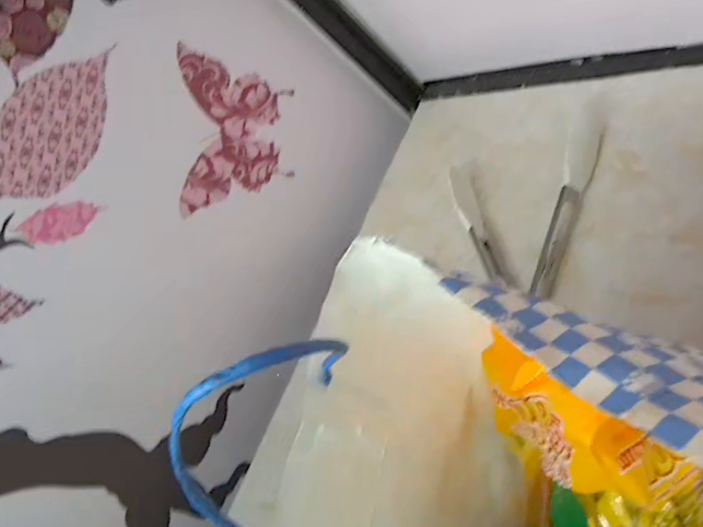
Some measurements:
What is the depth value of pixel (687, 362)? Round it. -> 0.26 m
From the camera, how far is pixel (233, 206)? Round it. -> 0.86 m
what is distance of pixel (356, 255) to the camera
Round it. -> 0.36 m
Given pixel (691, 494) and pixel (268, 273), return the one farther from the camera. -> Pixel (268, 273)
Estimate how far from the lens pixel (289, 107) is. Round it. -> 0.89 m
Estimate the distance between the camera and pixel (332, 13). Round it. -> 0.89 m
